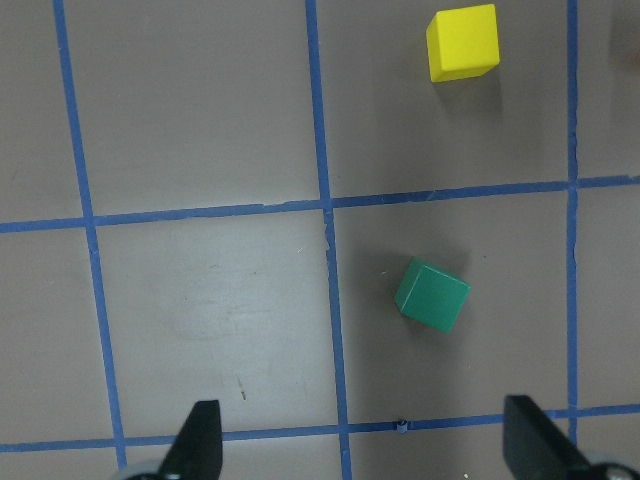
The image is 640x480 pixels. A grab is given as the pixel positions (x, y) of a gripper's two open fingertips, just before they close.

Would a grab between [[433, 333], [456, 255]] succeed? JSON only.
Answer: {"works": true}

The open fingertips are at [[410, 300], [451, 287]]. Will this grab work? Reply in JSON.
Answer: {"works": false, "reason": "too_narrow"}

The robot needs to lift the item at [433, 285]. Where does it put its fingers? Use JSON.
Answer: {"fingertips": [[410, 322], [447, 257]]}

